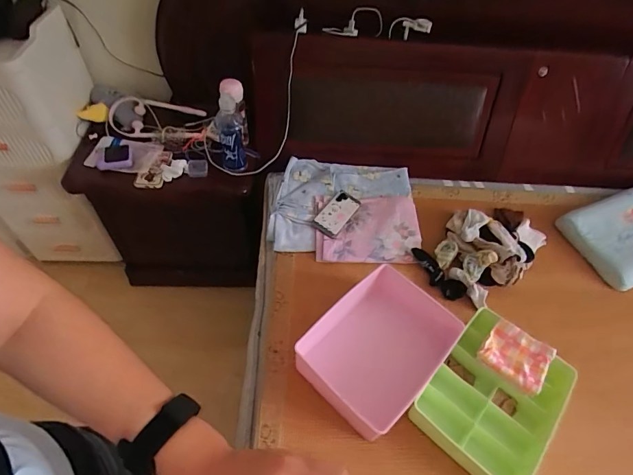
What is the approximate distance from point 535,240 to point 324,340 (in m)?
0.690

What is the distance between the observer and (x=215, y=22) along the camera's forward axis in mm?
1260

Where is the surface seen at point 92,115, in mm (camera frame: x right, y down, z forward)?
(-666, -362, 1202)

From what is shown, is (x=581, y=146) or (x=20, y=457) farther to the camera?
(x=581, y=146)

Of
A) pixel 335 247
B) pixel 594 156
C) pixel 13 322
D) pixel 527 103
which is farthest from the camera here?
pixel 594 156

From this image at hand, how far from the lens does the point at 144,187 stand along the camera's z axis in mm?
1102

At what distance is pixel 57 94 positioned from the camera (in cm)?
113.2

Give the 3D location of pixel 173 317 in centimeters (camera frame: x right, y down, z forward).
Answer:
(-52.0, 29.1, 146.0)

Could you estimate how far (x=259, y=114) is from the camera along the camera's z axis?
4.541 feet

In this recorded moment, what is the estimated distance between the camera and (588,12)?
1.122 metres

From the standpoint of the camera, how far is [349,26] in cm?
108.5

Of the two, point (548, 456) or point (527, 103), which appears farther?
point (527, 103)

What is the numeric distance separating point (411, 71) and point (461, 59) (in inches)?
5.67

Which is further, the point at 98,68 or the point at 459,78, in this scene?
the point at 98,68

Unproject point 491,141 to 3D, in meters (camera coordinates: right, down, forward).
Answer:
(0.588, -0.321, 1.305)

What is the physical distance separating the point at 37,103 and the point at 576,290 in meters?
1.522

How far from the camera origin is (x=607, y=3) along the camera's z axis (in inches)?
43.05

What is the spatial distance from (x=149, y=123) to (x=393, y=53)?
74.5 centimetres

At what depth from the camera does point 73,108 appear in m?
1.173

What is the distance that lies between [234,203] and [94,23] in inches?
25.19

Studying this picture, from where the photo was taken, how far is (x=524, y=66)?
3.404ft

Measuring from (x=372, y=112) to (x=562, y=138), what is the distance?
2.191ft

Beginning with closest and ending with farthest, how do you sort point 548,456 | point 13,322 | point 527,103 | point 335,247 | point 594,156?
1. point 13,322
2. point 548,456
3. point 335,247
4. point 527,103
5. point 594,156
